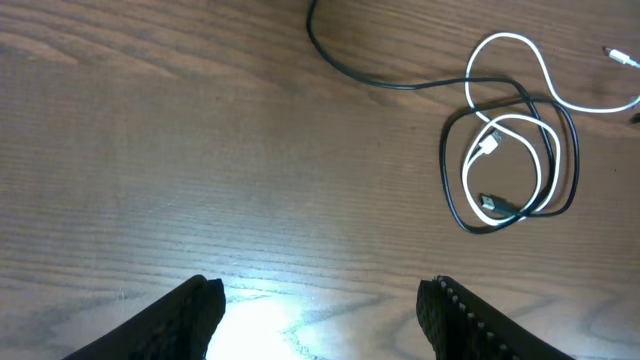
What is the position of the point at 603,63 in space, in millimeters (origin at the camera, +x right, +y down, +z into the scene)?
(308, -129, 353)

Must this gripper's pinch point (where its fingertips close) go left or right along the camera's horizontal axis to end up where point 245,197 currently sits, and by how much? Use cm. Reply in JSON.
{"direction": "left", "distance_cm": 6.5}

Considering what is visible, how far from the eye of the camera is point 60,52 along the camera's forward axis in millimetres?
248

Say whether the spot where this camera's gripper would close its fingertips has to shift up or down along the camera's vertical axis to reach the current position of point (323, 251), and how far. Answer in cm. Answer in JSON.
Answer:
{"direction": "down", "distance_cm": 3.1}

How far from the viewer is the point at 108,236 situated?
260 mm

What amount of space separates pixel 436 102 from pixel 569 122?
0.159 m

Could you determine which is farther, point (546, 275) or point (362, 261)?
point (546, 275)

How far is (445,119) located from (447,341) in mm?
268

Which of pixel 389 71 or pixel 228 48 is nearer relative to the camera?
pixel 228 48

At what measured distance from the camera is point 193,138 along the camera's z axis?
27.0 cm

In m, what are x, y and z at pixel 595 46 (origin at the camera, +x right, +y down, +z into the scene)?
(0.297, -0.146, 0.350)

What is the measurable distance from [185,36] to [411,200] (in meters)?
0.246

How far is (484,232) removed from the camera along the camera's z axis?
328mm

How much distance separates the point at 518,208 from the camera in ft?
1.108

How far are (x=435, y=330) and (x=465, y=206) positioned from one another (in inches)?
10.07

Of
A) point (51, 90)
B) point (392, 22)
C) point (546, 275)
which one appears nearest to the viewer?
point (51, 90)

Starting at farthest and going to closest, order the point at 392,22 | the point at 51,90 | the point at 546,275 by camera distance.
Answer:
the point at 546,275 → the point at 392,22 → the point at 51,90

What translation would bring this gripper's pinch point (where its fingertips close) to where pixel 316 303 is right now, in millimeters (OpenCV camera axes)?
(-5, 79, 201)

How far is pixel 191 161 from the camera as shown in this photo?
0.271m

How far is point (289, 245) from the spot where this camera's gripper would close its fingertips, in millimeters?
198

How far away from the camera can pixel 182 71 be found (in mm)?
267

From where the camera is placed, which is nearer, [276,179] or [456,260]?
[276,179]

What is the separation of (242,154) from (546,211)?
1.049ft

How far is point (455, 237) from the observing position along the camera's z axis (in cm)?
32.3

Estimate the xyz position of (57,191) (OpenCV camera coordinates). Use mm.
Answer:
(-207, 8, 251)

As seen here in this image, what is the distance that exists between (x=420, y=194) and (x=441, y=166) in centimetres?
3.5

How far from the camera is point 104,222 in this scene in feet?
0.849
